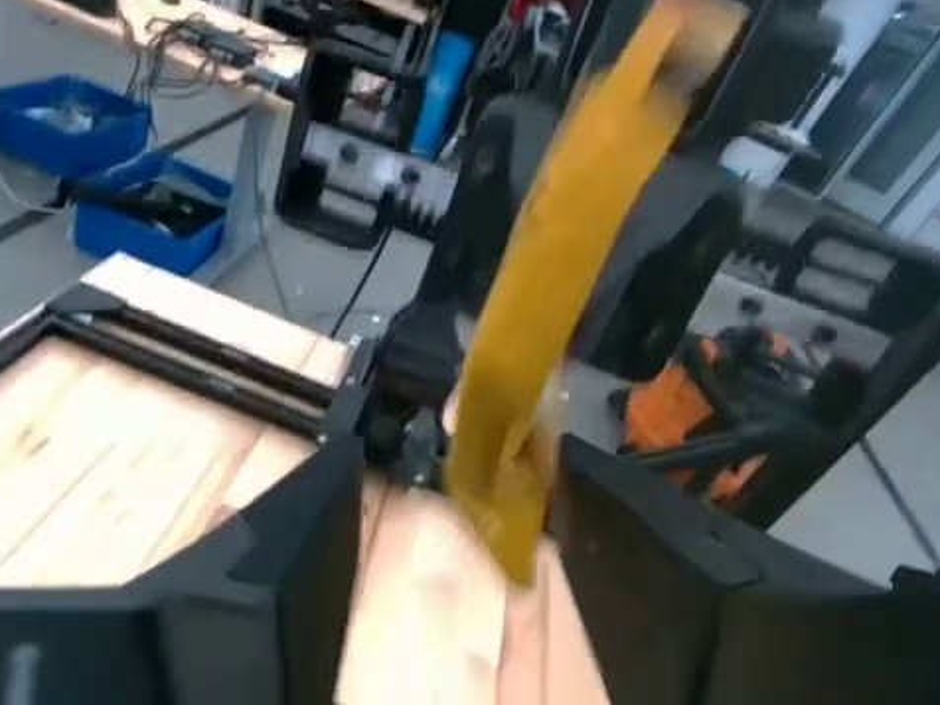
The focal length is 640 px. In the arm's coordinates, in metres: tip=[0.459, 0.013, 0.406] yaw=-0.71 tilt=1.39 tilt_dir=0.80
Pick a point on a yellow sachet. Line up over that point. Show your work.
Yellow sachet: at (563, 309)
Going straight down, the gripper lands at: (459, 467)
Error right in the picture ~ 0.004 m
Error up in the picture ~ 0.000 m
Picture right, in the arm's axes = (cos(yaw), sin(yaw)) = (cos(-0.71), sin(-0.71)) = (0.758, -0.652)
Picture up, in the arm's axes = (-sin(yaw), cos(yaw)) = (0.652, 0.758)
Move = error right * picture right + error up * picture up = 0.004 * (0.758, -0.652) + 0.000 * (0.652, 0.758) = (0.003, -0.003) m
Goal = tip + move = (0.459, 0.013) + (0.003, -0.003) = (0.462, 0.010) m
Distance to move = sqrt(0.003**2 + (-0.003)**2) = 0.004 m
Lined up before the move (within 0.02 m)? 0.004 < 0.02, so yes
